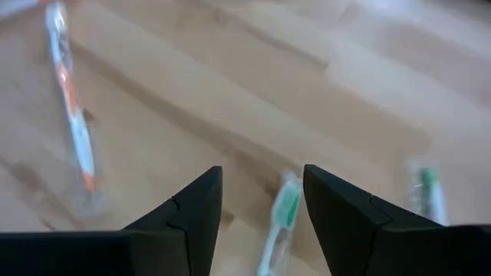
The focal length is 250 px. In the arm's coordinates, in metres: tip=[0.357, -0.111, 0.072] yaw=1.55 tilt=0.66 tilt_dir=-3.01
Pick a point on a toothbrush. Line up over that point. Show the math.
Toothbrush: pixel (287, 202)
Where the gripper would land: (270, 193)
Gap right in the image ≈ 0.012 m
Gap up in the image ≈ -0.007 m
Image right, in the arm's axes = (cos(yaw), sin(yaw)) = (cos(1.55), sin(1.55)) = (0.021, 1.000)
Image up, in the arm's axes = (-sin(yaw), cos(yaw)) = (-1.000, 0.021)
Move = gap right · image right + gap up · image up = 0.012 · (0.021, 1.000) + (-0.007) · (-1.000, 0.021) = (0.007, 0.012) m
New position = tip + move = (0.357, -0.111) + (0.007, 0.012) = (0.364, -0.099) m
Distance to move = √(0.007² + 0.012²) = 0.014 m
Lined up already (within 0.02 m)? 0.014 < 0.02, so yes
